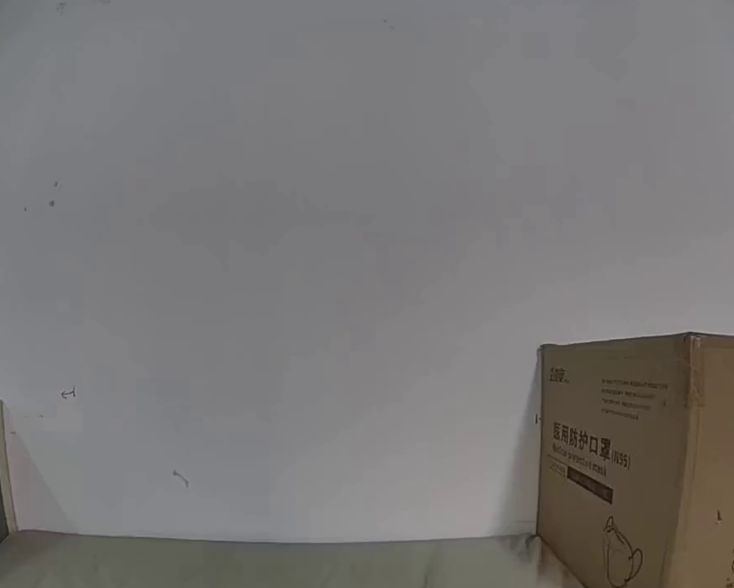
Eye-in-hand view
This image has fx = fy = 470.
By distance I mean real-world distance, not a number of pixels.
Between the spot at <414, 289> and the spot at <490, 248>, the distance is 222 millimetres.
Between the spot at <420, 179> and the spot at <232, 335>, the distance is 606 millimetres.
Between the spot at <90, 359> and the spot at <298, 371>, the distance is 574 millimetres.
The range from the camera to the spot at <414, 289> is 1154 millimetres.
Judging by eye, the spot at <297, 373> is 1123 millimetres from the camera.
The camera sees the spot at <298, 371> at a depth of 1124 millimetres.
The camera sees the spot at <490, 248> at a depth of 1168 millimetres.
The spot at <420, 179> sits 1193 millimetres from the camera.
